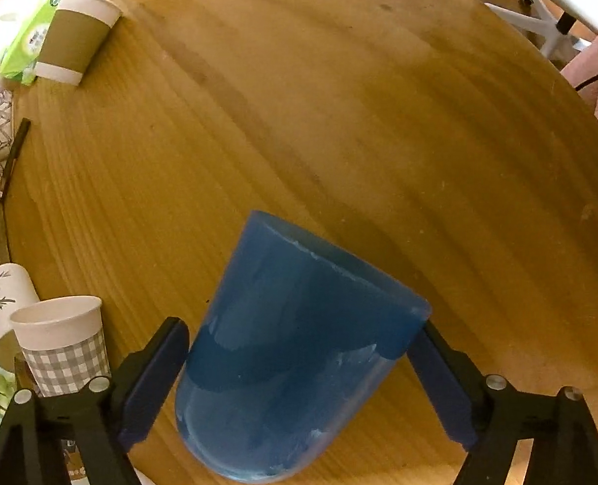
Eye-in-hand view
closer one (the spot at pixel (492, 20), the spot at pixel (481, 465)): The spot at pixel (481, 465).
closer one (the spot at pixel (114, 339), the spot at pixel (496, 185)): The spot at pixel (496, 185).
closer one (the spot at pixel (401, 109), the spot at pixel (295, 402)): The spot at pixel (295, 402).
